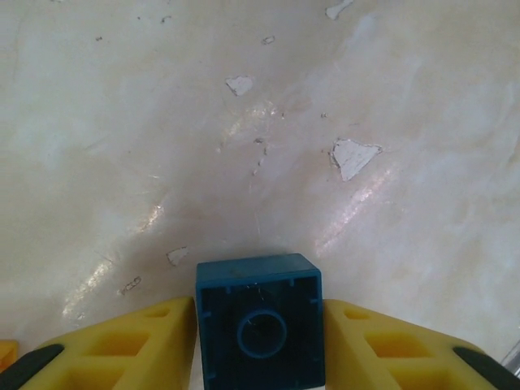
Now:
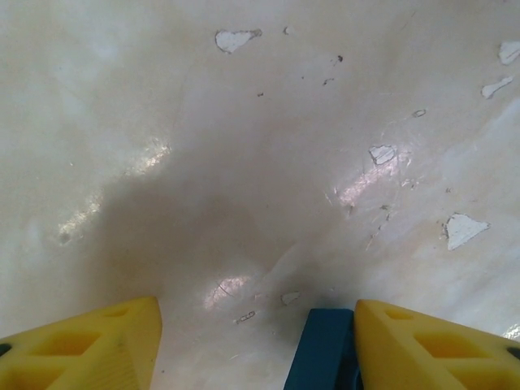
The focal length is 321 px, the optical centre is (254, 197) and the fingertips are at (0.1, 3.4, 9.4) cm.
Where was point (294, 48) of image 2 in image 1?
out of view
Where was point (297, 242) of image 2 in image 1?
[170, 189]
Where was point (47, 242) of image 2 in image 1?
out of view
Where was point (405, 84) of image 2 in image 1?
[245, 14]
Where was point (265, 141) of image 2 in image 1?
[112, 85]
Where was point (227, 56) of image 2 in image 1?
[58, 4]
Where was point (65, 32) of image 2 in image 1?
out of view
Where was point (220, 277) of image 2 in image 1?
[92, 239]
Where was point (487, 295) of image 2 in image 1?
[405, 229]
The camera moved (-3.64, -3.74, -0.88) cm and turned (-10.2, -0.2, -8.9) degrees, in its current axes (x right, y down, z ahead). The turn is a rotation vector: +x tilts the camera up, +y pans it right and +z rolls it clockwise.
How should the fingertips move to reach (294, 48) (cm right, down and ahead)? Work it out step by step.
Match in image 1: out of view, so can't triangulate
Depth: about 8.6 cm
Right of the camera = (x - centre x) * depth / focal length = (294 - 254) * 8.6 / 321 = 1.1 cm
Down from the camera = (y - centre y) * depth / focal length = (48 - 197) * 8.6 / 321 = -4.0 cm
Offset = (right, down, depth) - fingertips = (1.1, -4.0, 8.6) - (0.1, 3.4, 9.4) = (1.0, -7.4, -0.8) cm
Would closing now pinch that exact spot? no
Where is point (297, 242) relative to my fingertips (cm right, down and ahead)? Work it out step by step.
Match in image 1: (170, 189)
Lens distortion: small
With the camera's turn undone = (170, 189) rotated by (10.2, 0.2, 8.9) degrees = (176, 118)
Shift in y = 118 - 242 = -124 px
Pixels from centre = 118 - 197 = -79 px
Depth = (focal length * move down - pixels from centre * move ahead) / shift = (321 * (-3.74) - (-79) * (-0.88)) / (-124) = (-1200.54 - 69.52) / (-124) = -1270.06 / (-124) = 10.2 cm
Right of the camera = (x - centre x) * depth / focal length = (297 - 254) * 10.2 / 321 = 1.4 cm
Down from the camera = (y - centre y) * depth / focal length = (242 - 197) * 10.2 / 321 = 1.4 cm
Offset = (right, down, depth) - fingertips = (1.4, 1.4, 10.2) - (0.1, 3.4, 9.4) = (1.3, -2.0, 0.8) cm
Would closing now pinch that exact spot? no
